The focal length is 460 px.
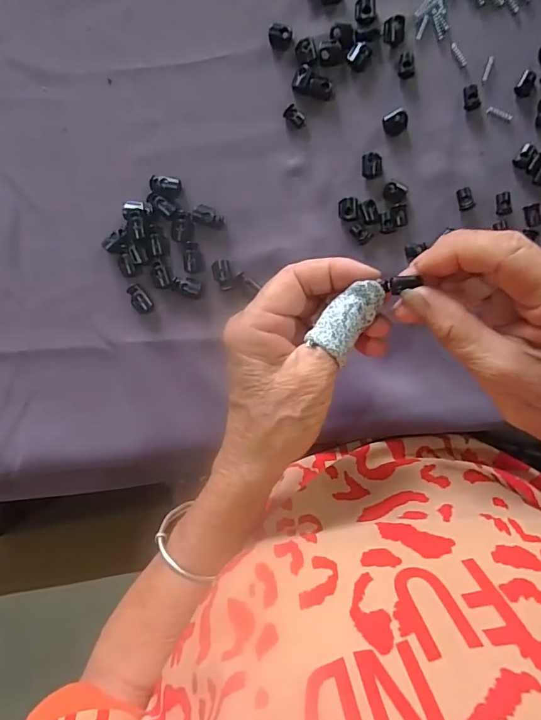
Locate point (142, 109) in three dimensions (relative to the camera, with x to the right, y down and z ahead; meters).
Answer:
(-0.087, -0.171, 0.314)

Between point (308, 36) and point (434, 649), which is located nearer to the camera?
point (434, 649)

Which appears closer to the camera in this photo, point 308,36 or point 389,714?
point 389,714

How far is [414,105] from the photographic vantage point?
303 mm

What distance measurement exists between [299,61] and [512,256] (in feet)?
0.669

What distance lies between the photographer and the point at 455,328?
8.56 inches

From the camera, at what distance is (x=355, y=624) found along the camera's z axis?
196 millimetres

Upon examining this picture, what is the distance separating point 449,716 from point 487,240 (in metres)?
0.180

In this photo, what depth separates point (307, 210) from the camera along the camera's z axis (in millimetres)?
314

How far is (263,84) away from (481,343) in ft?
0.735

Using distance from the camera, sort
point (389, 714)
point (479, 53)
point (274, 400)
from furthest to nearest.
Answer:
point (479, 53) → point (274, 400) → point (389, 714)

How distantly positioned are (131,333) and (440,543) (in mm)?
236

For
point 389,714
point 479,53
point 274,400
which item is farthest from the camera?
point 479,53

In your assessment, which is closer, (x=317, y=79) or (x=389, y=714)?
(x=389, y=714)

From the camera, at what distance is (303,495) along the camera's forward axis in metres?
0.288

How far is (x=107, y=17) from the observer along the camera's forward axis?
1.017ft

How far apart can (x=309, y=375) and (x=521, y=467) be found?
21.6 centimetres

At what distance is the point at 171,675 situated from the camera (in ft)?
0.768

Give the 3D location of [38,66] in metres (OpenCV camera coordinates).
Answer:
(-0.157, -0.199, 0.313)

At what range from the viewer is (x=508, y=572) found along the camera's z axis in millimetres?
204

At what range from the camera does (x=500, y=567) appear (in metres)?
0.207

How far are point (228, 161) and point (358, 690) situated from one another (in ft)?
0.989

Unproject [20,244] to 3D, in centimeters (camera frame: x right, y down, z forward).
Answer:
(-17.4, -8.1, 32.2)
